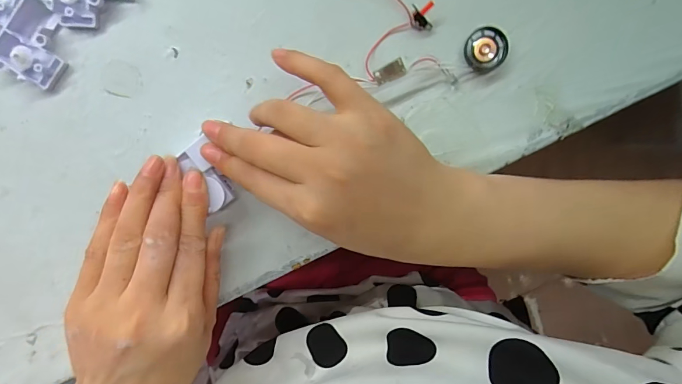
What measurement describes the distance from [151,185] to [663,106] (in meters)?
1.04

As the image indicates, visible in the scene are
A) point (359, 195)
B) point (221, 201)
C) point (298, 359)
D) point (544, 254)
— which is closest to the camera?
point (359, 195)

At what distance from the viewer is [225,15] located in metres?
0.24

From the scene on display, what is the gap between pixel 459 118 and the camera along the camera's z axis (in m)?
0.24

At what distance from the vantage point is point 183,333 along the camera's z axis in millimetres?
196

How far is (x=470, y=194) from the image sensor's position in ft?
0.67

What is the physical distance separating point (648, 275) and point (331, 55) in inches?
8.66

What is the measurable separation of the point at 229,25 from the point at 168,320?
0.18 meters

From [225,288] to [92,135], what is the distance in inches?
5.22

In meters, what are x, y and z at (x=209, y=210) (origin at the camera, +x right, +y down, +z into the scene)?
(-0.079, 0.011, 0.229)

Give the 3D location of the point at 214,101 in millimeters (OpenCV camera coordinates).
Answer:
(-81, -58, 244)

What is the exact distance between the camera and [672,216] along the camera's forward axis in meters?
0.21

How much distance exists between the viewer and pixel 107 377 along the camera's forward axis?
7.64 inches

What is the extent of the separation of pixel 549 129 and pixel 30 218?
13.74 inches

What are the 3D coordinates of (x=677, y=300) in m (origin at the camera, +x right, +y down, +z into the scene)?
(0.201, 0.065, 0.227)

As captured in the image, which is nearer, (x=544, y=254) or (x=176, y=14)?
(x=544, y=254)

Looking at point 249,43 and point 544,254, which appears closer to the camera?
point 544,254

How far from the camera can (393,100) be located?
0.24 metres

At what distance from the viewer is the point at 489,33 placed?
23.4 cm

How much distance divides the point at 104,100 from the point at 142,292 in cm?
13.2

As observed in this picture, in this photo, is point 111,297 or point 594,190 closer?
point 111,297

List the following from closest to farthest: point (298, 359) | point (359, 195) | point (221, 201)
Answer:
point (359, 195) → point (221, 201) → point (298, 359)

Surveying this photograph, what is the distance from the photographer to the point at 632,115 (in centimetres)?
90.4
